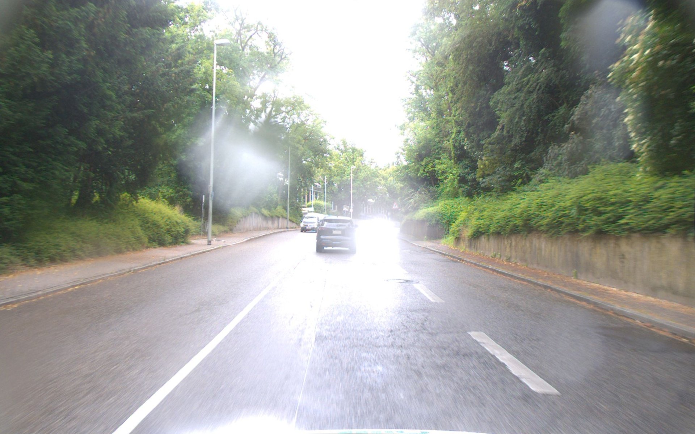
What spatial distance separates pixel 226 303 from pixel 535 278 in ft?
28.7

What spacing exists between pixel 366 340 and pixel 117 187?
57.2ft

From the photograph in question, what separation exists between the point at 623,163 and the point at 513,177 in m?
10.2

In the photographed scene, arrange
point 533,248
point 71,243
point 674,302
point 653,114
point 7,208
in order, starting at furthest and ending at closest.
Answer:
1. point 533,248
2. point 71,243
3. point 7,208
4. point 653,114
5. point 674,302

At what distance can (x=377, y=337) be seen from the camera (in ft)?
25.4

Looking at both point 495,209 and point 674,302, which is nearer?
point 674,302

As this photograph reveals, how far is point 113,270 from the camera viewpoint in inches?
637

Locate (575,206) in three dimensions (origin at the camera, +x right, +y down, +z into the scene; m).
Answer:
(5.67, -0.17, 14.89)

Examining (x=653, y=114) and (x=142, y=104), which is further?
(x=142, y=104)

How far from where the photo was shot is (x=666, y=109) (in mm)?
12287

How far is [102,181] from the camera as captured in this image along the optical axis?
2211 centimetres

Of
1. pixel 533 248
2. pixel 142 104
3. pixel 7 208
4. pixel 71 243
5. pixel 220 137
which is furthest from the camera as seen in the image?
pixel 220 137

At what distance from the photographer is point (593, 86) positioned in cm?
2101

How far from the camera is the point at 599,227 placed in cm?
1405

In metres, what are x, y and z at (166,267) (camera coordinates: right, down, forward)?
(-5.92, 1.63, 18.56)

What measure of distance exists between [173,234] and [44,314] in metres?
18.4

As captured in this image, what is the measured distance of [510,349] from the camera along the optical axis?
7279 millimetres

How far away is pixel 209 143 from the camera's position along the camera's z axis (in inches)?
1488

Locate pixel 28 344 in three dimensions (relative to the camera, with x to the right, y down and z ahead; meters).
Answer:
(-4.11, 1.58, 7.40)

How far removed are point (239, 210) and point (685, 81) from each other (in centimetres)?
4118

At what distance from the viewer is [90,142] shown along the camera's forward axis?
17.4 m

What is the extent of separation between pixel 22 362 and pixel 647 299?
34.7ft

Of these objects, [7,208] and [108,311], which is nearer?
[108,311]
